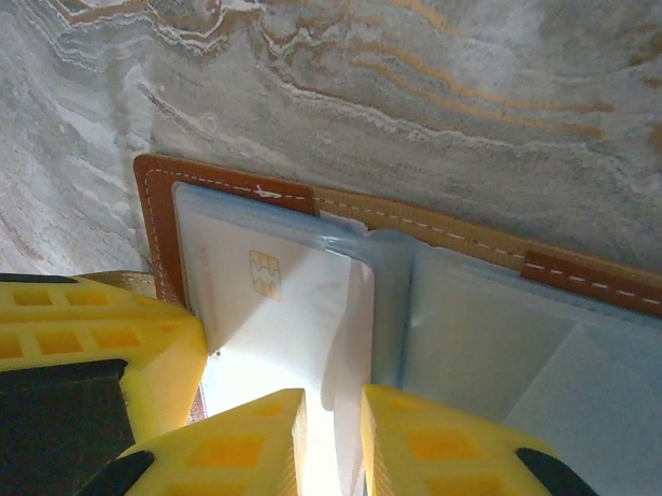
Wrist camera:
camera proximity the spot at (571, 203) vs the spot at (239, 61): The spot at (571, 203).
Euclidean the spot at (418, 6)–the spot at (47, 206): 15.5 cm.
measured depth of the spot at (196, 100): 10.0 cm.
the spot at (196, 100) ↔ the spot at (239, 61) distance: 1.7 cm.
lens-to-spot at (591, 451) distance: 7.7 cm.
